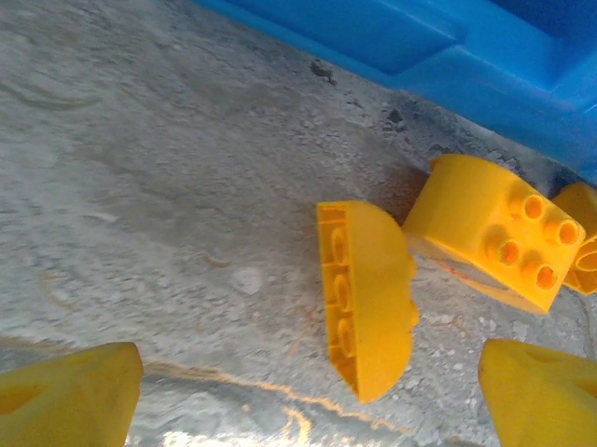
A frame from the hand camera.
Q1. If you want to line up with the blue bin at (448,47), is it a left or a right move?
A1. Right

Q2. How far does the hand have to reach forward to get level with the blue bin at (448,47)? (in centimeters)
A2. 3.2 cm

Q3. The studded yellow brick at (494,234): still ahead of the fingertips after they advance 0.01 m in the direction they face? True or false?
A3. True

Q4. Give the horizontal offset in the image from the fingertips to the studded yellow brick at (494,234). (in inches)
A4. 2.3 in right

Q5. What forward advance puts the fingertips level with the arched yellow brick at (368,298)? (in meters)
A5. 0.023 m

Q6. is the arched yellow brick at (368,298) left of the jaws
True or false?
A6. False

